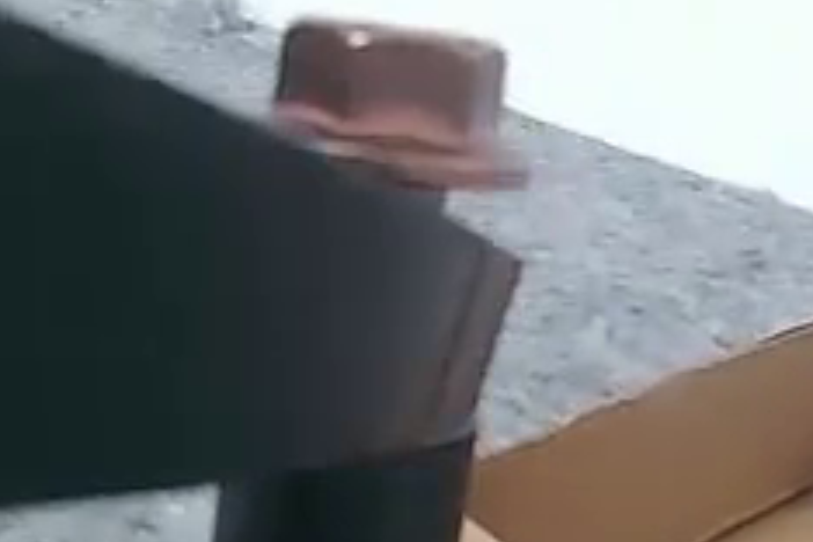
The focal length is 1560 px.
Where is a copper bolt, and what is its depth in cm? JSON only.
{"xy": [401, 99], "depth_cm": 10.9}
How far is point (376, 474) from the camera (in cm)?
11.3
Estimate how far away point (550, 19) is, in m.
0.47
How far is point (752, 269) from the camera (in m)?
0.41
